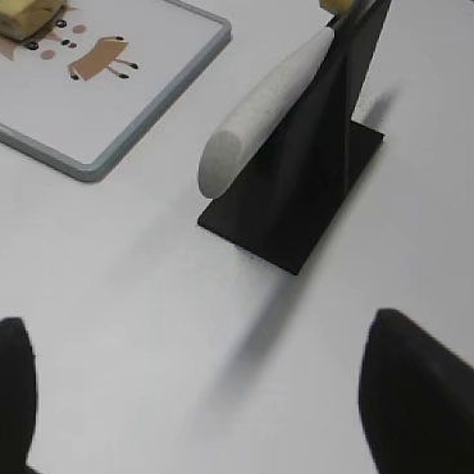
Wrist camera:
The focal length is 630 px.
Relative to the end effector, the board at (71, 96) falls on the left.
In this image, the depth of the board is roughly 0.484 meters.
